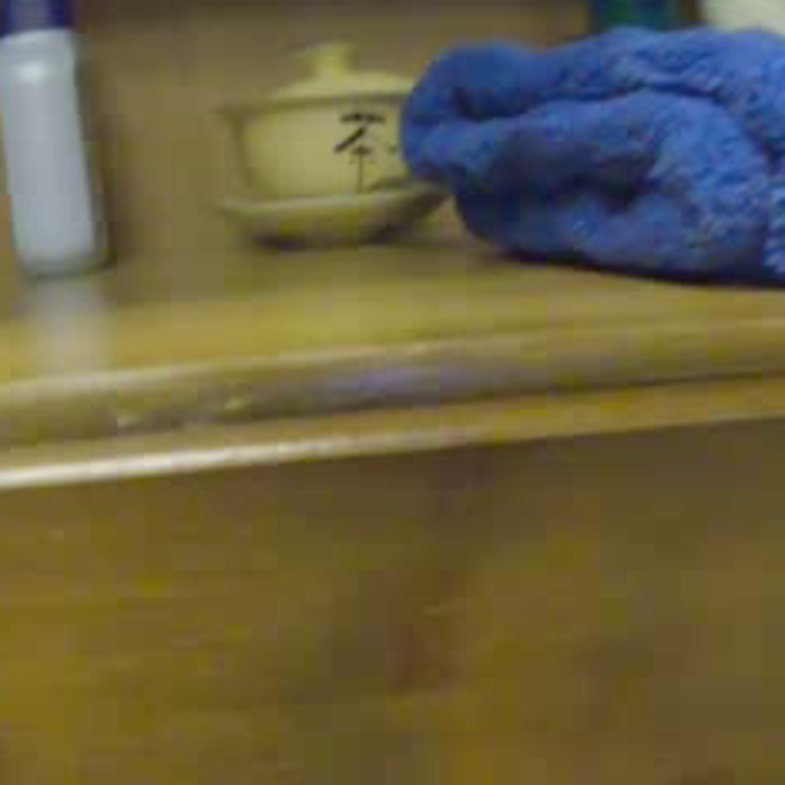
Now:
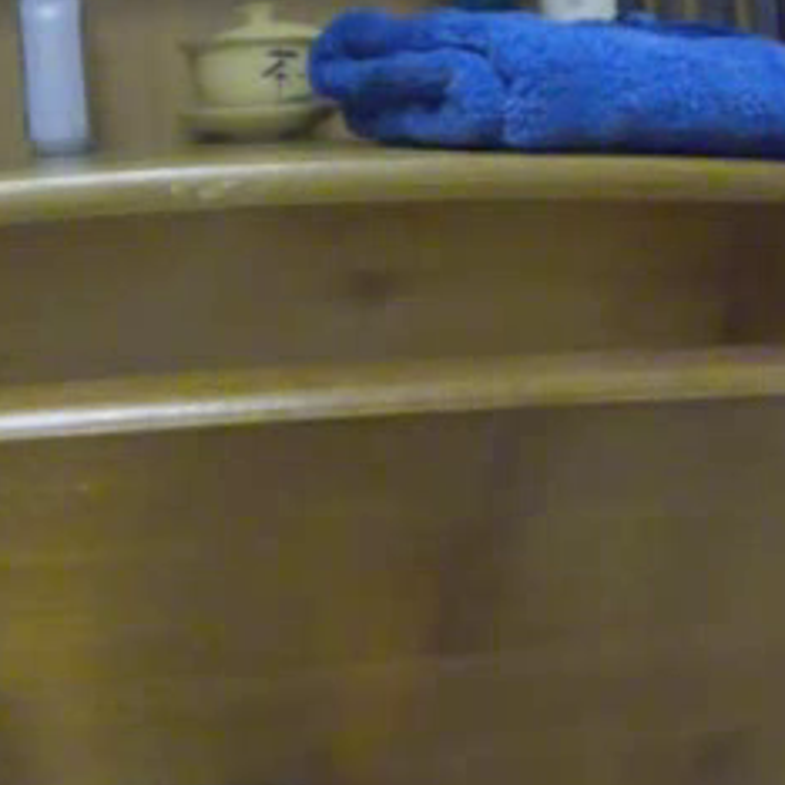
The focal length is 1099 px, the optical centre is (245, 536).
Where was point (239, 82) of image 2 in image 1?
[305, 161]
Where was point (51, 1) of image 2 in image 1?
[37, 56]
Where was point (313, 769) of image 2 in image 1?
moved
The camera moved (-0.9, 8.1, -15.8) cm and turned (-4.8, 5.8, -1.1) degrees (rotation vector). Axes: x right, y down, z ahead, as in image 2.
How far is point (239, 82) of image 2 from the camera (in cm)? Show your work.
Match in image 1: (305, 161)
Lens distortion: too large to triangulate
Estimated depth ≈ 50.5 cm
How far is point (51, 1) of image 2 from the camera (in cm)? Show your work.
Match in image 1: (37, 56)
Lens distortion: too large to triangulate
Estimated depth ≈ 48.9 cm
